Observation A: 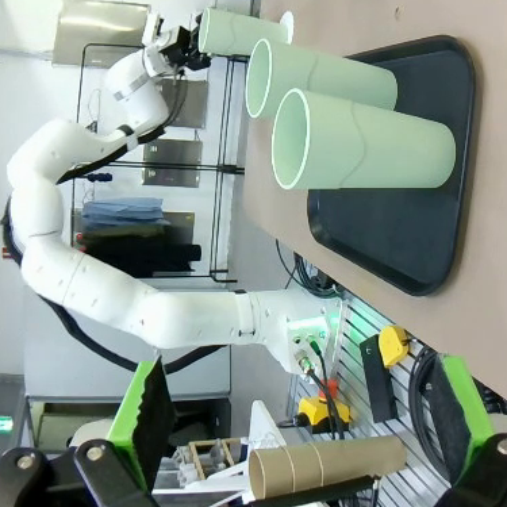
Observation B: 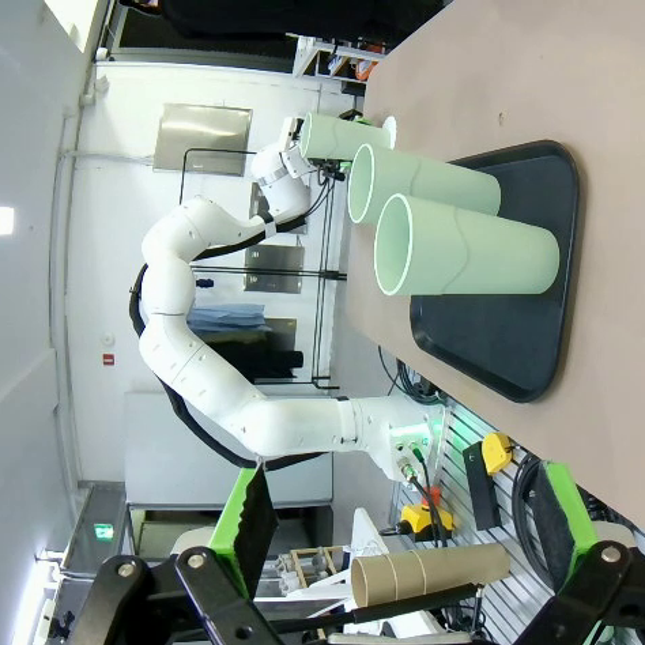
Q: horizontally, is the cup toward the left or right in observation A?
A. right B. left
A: A. right
